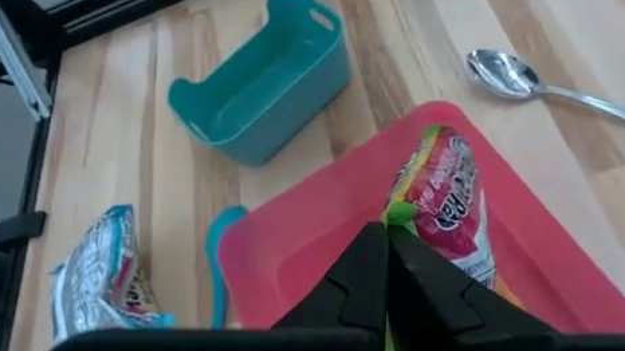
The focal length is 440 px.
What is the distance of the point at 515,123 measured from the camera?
329 mm

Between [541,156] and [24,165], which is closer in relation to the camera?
[541,156]

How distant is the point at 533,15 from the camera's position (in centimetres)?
36.5

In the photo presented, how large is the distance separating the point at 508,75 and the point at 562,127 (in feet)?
0.18

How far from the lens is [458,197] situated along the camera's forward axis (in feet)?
0.39

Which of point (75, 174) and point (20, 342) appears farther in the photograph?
point (75, 174)

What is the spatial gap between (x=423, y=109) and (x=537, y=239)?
4.65 inches

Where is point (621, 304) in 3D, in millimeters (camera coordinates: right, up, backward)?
(189, -79, -252)

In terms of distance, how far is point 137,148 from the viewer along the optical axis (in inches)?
18.22

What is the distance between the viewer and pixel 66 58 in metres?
0.58

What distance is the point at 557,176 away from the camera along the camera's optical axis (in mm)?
300

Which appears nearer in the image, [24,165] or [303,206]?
[303,206]

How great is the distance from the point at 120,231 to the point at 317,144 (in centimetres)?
17.2

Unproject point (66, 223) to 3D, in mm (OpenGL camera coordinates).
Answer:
(-242, -47, -451)

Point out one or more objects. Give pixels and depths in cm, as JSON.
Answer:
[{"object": "tray", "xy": [306, 247], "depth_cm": 34.5}]

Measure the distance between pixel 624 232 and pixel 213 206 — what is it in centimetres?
31.7

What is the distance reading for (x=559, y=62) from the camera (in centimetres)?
33.7

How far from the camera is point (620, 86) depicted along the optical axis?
0.31 m
